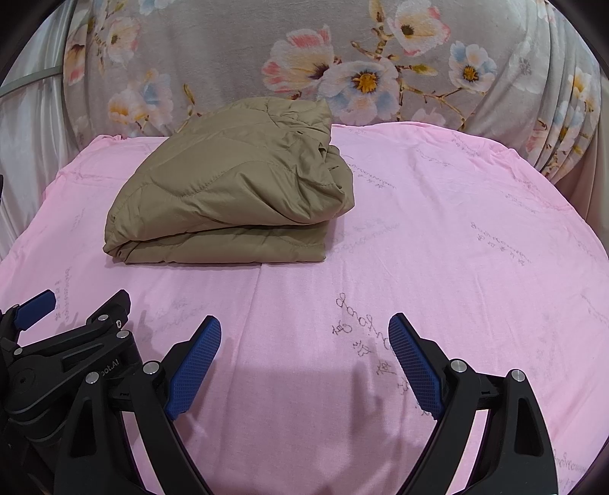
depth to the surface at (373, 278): 0.18 m
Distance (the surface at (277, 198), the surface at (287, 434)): 0.15 m
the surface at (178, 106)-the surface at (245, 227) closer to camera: the surface at (245, 227)
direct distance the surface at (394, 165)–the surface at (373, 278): 0.28 m
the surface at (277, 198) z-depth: 0.17 m
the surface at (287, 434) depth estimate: 0.10 m
